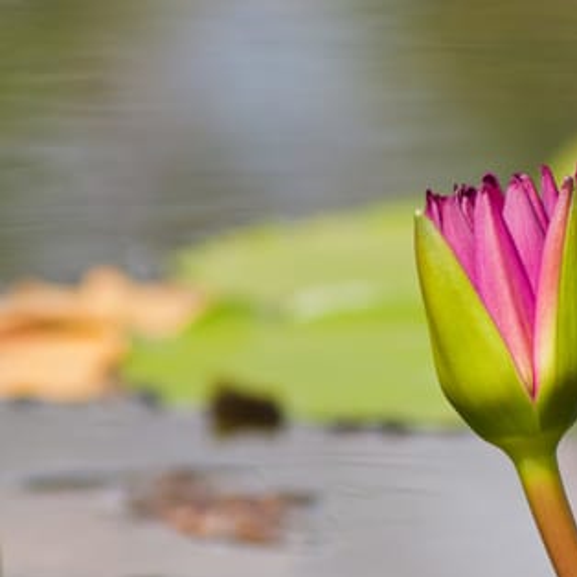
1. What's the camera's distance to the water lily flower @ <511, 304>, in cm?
66.7cm, roughly.
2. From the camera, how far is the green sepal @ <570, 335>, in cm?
66.8cm, roughly.
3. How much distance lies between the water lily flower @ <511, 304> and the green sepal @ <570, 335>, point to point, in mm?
It's about 15mm.
